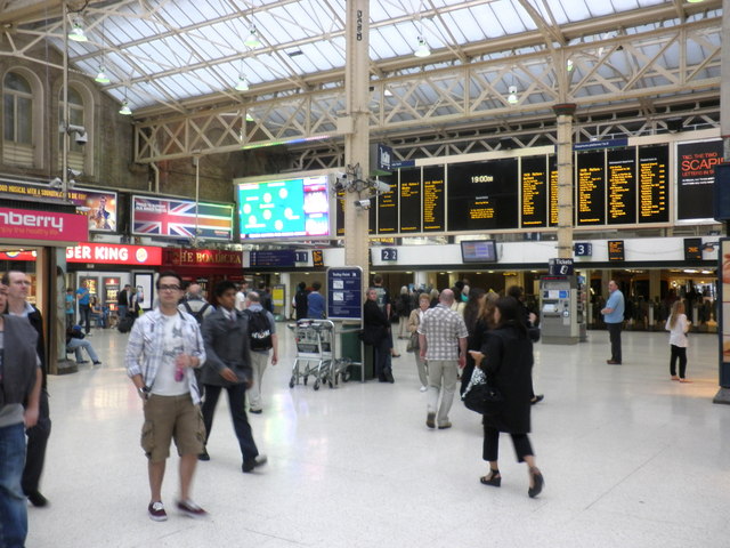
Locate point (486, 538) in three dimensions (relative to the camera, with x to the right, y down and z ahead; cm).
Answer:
(71, 154, 395)

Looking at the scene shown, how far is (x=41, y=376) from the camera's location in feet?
13.3

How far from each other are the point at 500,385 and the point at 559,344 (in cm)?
1289

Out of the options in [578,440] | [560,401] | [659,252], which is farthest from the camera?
[659,252]

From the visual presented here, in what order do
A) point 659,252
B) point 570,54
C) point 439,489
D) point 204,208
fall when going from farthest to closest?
point 204,208, point 659,252, point 570,54, point 439,489

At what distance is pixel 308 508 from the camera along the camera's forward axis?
446 centimetres

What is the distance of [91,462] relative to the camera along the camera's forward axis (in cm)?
558

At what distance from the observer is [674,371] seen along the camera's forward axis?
10.7 metres

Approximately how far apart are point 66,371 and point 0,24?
13.8m

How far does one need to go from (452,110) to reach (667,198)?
29.6ft

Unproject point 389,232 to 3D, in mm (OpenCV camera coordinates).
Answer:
(819, -1390, 22594)

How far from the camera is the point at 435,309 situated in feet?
23.1

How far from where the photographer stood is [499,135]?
25.1 m

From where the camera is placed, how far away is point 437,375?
279 inches

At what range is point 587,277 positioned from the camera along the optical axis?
2217 centimetres

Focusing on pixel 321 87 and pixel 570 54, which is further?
pixel 321 87

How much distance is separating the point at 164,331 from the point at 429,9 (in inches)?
592

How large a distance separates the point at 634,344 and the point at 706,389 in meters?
7.65

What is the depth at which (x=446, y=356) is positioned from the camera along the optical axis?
7.02 meters

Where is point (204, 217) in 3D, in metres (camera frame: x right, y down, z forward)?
(-6.50, -2.29, 27.47)

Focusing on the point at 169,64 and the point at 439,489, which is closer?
the point at 439,489

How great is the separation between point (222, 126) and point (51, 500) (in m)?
21.9

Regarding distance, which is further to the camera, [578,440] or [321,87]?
[321,87]
